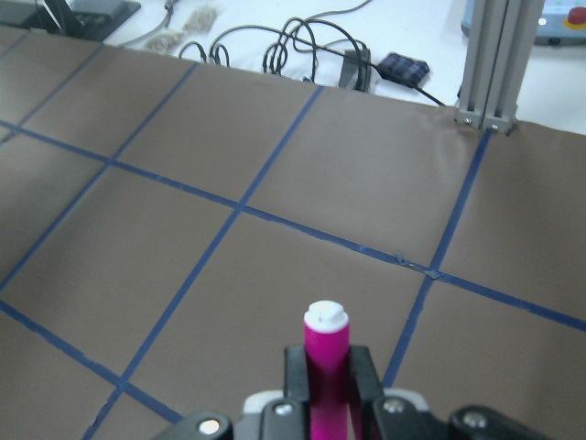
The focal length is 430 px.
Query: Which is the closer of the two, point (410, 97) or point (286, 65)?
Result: point (410, 97)
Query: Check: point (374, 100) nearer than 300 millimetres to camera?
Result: nope
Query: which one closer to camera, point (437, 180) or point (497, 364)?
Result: point (497, 364)
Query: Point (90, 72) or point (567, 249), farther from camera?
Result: point (90, 72)
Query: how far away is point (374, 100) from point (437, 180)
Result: 166 millimetres
